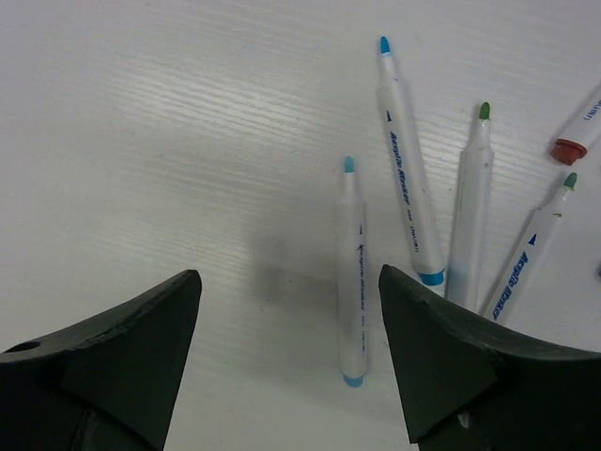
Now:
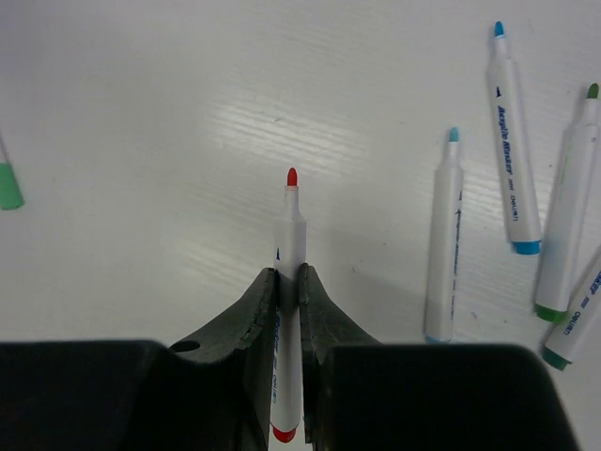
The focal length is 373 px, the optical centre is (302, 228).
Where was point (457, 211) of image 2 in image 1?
[359, 246]
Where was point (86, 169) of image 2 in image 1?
out of view
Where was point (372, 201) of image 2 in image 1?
[270, 240]
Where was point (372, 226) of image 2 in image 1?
[273, 266]
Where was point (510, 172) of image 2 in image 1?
[407, 202]
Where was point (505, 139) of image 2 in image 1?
[400, 167]
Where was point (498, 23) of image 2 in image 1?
[383, 38]
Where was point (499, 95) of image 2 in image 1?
[389, 120]
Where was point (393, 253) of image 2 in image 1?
[299, 292]
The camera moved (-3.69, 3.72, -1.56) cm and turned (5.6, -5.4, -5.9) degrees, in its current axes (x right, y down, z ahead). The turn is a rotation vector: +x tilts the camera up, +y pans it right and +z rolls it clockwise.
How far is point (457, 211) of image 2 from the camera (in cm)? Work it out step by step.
In image 1: (359, 246)
Lens distortion: small
Without the rotation = (359, 246) rotated by (-5.6, 5.4, 5.9) degrees = (392, 291)
Disparity in y = 291 - 211 = 80 px
Pixels from centre = 291 - 228 = 63 px
Depth = (focal length * move down - pixels from centre * move ahead) / disparity = (373 * 3.72 - 63 * (-1.56)) / 80 = (1387.56 - (-98.28)) / 80 = 1485.84 / 80 = 18.6 cm
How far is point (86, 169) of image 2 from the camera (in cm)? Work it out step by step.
In image 1: out of view, so can't triangulate
Depth ~ 23.5 cm
